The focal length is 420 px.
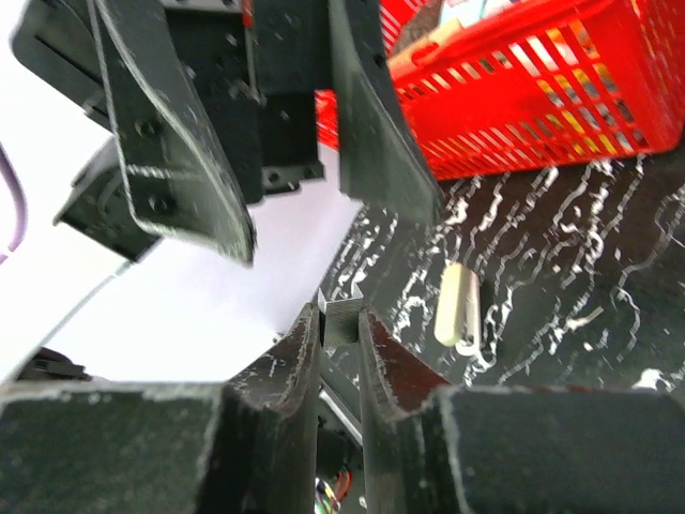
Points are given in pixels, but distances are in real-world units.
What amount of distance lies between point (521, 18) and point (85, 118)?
0.540 meters

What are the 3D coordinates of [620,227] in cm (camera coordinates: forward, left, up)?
(41.4, -27.3, 3.4)

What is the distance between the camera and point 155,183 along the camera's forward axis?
170 millimetres

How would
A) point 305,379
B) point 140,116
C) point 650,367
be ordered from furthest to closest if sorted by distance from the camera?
point 650,367
point 140,116
point 305,379

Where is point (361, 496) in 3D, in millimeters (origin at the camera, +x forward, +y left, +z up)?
(523, -18, -295)

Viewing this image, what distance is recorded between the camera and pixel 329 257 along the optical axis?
811mm

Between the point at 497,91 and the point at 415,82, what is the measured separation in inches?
2.93

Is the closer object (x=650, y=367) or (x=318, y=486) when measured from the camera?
(x=650, y=367)

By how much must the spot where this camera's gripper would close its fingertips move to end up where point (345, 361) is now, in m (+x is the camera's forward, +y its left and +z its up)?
(0.505, 0.001, -0.136)

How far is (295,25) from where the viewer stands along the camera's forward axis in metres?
0.188

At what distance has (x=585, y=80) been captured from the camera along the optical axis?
33.7 cm

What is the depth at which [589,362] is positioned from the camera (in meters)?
0.389

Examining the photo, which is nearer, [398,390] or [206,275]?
[398,390]

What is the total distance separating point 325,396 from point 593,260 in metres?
0.415

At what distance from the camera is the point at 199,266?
2.366 ft

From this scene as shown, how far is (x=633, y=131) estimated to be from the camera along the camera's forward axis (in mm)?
383

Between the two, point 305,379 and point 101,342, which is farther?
point 101,342

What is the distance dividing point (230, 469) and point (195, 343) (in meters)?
0.780

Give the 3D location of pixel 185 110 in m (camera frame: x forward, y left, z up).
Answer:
(0.136, 0.053, 0.049)

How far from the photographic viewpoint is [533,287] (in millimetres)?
461

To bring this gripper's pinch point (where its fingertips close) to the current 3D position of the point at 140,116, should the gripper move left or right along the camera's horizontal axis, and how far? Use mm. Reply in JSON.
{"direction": "left", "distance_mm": 78}

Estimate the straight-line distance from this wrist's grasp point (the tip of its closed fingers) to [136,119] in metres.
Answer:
0.109

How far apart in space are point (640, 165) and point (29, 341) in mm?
562

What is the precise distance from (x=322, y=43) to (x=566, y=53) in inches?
8.82

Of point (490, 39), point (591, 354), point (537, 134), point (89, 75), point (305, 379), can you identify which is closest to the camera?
point (305, 379)

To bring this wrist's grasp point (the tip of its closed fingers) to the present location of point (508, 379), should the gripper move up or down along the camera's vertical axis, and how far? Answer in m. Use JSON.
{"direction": "down", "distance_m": 0.106}

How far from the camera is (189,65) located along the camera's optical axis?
0.594 feet
